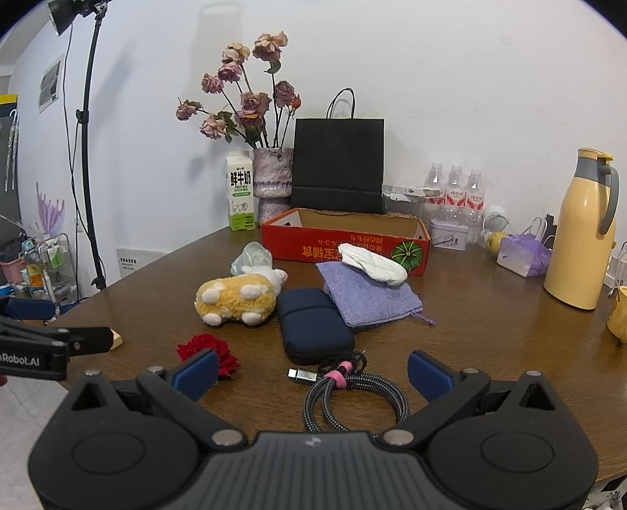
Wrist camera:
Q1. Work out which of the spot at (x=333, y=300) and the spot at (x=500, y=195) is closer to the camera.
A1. The spot at (x=333, y=300)

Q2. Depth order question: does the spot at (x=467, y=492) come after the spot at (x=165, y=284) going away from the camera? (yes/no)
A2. No

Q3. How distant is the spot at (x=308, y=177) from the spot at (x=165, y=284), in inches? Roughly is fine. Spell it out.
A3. Nineteen inches

